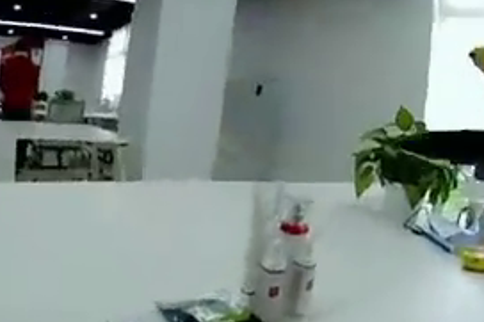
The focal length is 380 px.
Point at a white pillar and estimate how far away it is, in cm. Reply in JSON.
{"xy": [175, 57], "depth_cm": 291.8}
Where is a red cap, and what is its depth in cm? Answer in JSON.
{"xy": [294, 230], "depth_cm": 52.3}
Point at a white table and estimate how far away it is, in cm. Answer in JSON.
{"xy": [77, 262], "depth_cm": 59.7}
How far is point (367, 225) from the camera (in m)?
1.08
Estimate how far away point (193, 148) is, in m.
3.17
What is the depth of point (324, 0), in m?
3.10
